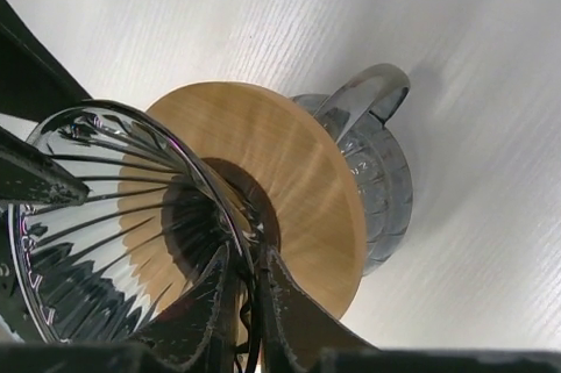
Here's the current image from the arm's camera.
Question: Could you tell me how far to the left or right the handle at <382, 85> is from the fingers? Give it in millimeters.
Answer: 63 millimeters to the right

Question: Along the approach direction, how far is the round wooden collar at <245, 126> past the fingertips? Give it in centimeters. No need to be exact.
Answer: 5 centimeters

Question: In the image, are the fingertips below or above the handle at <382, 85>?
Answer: below

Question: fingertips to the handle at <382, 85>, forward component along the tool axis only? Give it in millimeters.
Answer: 102 millimeters

